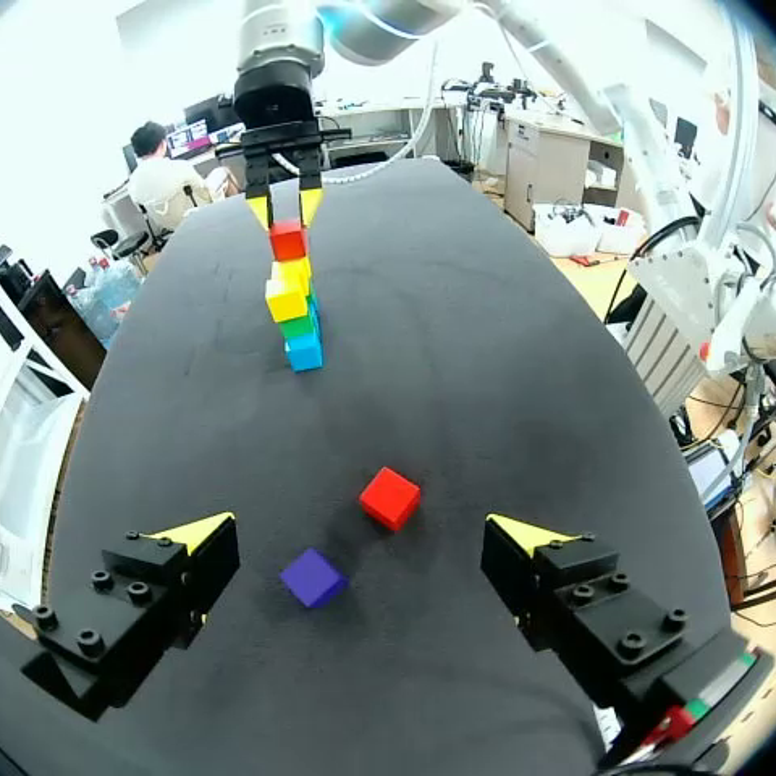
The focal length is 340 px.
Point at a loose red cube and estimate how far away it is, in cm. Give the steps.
Pixel: (390, 497)
Endpoints: (375, 519), (405, 479)
Size in the image = √((405 − 375)² + (519 − 479)²) = 50 px
True size ≈ 3.5 cm
Depth = focal length × true size / size in the image = 340 × 3.5 / 50 = 23.8 cm
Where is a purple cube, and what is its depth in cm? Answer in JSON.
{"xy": [312, 577], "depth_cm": 19.6}
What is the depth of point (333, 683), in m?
0.17
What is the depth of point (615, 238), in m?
1.58
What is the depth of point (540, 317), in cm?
34.1
